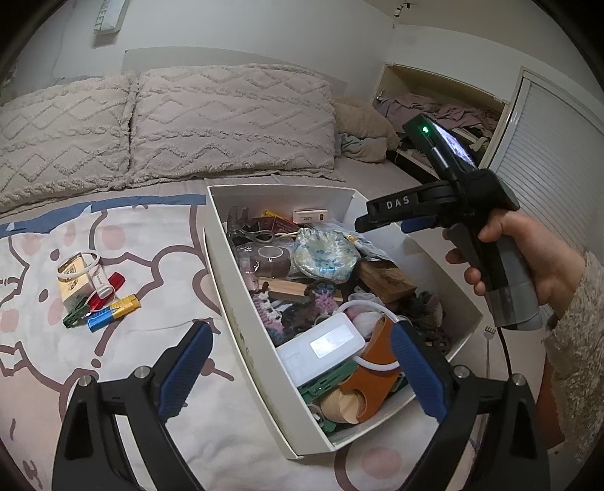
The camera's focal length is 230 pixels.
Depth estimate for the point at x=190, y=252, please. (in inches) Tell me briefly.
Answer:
The point at x=190, y=252 sits 12.9 inches from the camera.
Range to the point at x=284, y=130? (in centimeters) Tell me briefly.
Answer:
The z-distance from the camera to the point at x=284, y=130 is 63.1 centimeters.
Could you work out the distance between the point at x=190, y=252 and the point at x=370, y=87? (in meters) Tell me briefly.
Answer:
The Euclidean distance from the point at x=190, y=252 to the point at x=370, y=87 measures 1.434 meters.
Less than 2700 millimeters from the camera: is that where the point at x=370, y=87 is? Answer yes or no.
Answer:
yes
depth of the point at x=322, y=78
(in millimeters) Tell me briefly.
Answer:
In this image, the depth of the point at x=322, y=78 is roughly 666 millimeters.
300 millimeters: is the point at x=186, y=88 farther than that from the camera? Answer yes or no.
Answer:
yes
